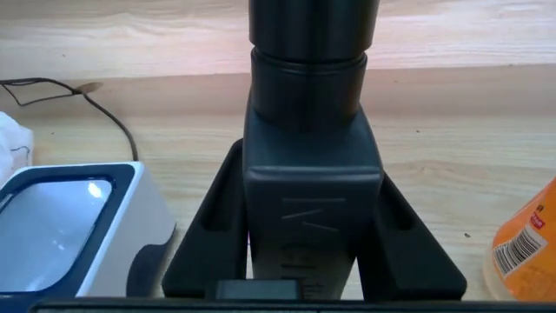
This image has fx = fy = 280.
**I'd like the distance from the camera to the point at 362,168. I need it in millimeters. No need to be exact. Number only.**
71

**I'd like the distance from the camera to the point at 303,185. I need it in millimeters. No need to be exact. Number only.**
72

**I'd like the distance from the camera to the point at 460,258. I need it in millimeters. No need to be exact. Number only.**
190

